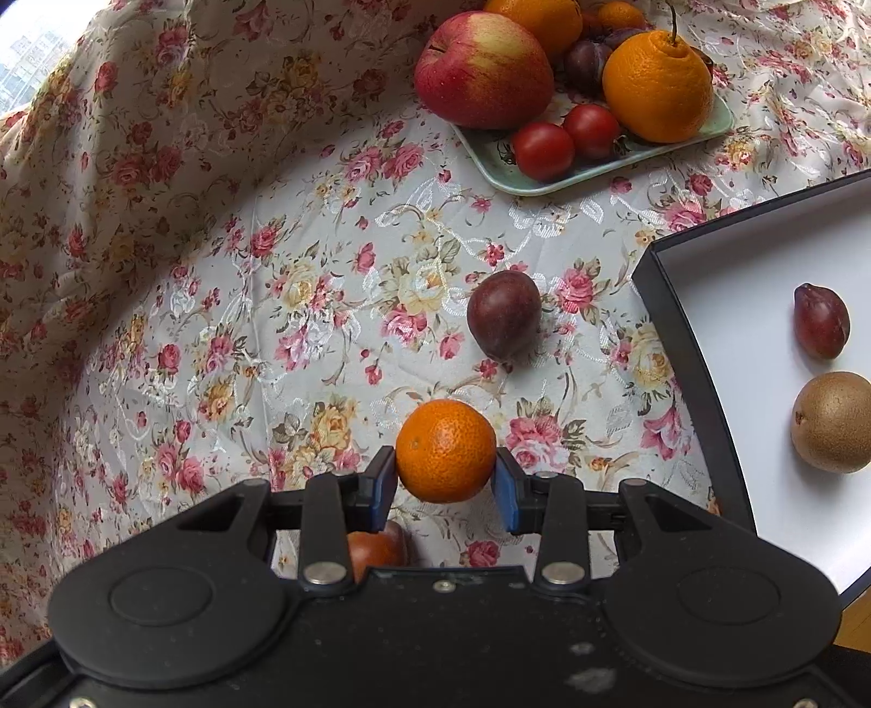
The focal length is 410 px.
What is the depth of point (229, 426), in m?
0.219
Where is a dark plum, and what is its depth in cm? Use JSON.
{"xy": [503, 315], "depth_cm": 17.0}
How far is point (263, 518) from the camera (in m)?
0.075
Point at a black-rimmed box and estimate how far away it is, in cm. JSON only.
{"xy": [686, 348], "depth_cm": 14.9}
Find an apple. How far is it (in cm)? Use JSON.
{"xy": [482, 68], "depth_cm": 16.1}
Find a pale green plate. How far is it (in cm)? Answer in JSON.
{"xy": [505, 169], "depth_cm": 21.2}
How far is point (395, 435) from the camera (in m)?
0.198
